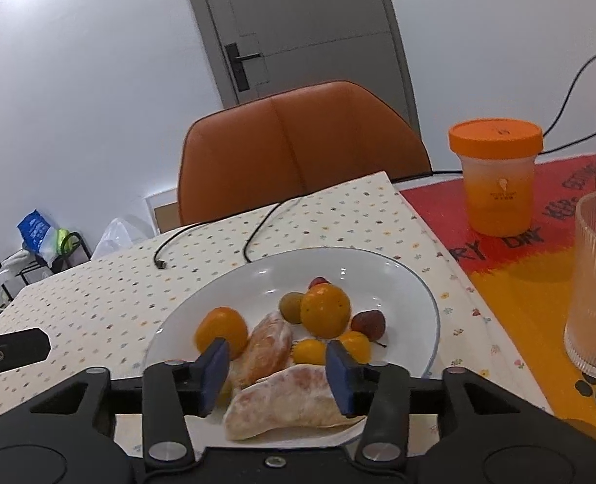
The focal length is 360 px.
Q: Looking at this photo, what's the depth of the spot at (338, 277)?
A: 30.0 centimetres.
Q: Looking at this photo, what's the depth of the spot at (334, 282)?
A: 30.0 centimetres.
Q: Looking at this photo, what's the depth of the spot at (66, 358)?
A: 32.3 centimetres.
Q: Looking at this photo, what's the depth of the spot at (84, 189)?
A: 167.8 centimetres.
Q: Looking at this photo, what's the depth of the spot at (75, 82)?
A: 143.7 centimetres.
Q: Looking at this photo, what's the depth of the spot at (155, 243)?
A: 54.2 centimetres.
